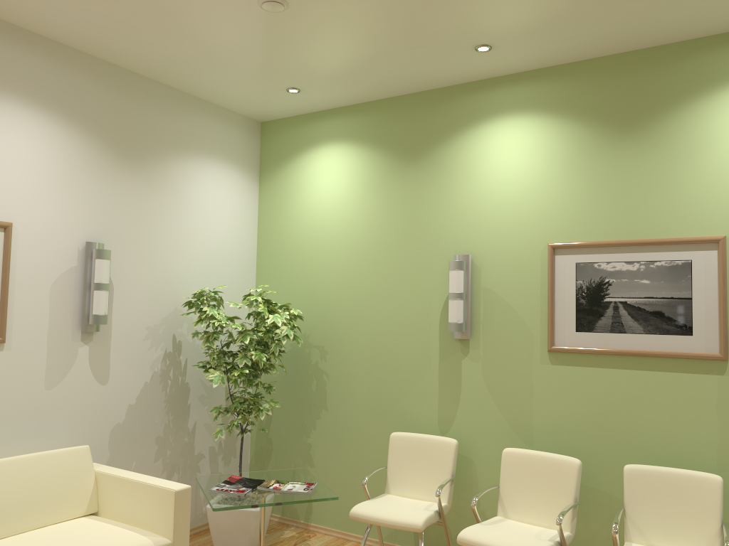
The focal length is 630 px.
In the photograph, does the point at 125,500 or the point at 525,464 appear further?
the point at 525,464

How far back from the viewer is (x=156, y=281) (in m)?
4.54

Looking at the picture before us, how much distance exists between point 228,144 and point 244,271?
105 centimetres

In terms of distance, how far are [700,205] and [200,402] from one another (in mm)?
3705

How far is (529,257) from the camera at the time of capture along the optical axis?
4141 millimetres

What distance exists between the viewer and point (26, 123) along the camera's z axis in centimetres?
377

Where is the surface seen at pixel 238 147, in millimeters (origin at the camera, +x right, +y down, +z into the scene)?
(-1055, -1049, 5271)

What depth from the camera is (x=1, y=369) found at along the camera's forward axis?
143 inches

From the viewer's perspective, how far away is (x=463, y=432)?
4.30m

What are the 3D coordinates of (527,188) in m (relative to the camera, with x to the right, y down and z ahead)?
(1.08, -0.56, 4.18)

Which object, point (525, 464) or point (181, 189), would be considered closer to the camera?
point (525, 464)

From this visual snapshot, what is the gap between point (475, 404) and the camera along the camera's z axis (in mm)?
4275

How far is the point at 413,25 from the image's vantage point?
3.61 m

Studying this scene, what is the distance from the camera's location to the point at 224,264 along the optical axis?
5.12m

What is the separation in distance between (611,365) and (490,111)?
6.13 ft

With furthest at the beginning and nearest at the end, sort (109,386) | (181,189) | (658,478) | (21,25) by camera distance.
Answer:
(181,189) > (109,386) > (21,25) > (658,478)

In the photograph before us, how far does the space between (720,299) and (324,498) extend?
8.25 ft

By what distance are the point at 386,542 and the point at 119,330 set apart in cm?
242

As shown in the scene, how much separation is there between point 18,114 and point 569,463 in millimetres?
3842

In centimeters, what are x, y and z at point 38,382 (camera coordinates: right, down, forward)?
(-196, 66, 380)

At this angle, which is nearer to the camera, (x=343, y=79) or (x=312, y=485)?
(x=312, y=485)

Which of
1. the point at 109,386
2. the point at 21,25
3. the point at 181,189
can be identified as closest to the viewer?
the point at 21,25

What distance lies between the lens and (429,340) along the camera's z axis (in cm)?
449
